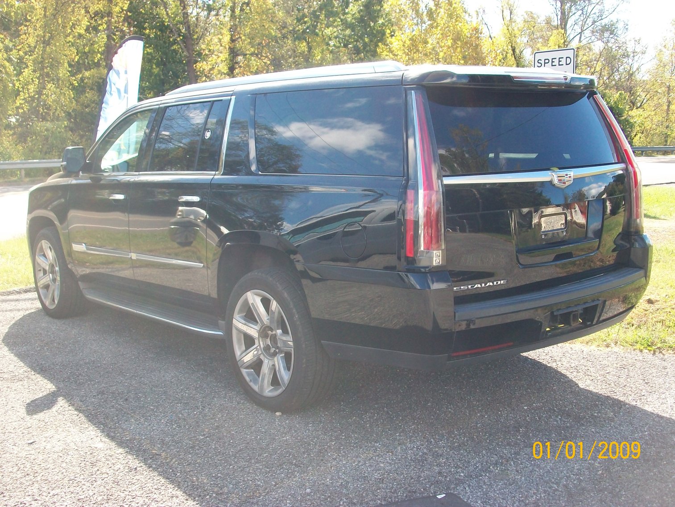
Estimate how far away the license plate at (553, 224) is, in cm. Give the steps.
Opposite edges: (540, 222), (566, 222)
Physical span ≈ 13.6 cm
Span in pixels = 566 − 540 = 26 px
Focal length ≈ 820 px
Depth = focal length × physical span ÷ span in pixels = 820 × 13.6 ÷ 26 = 428.9 cm
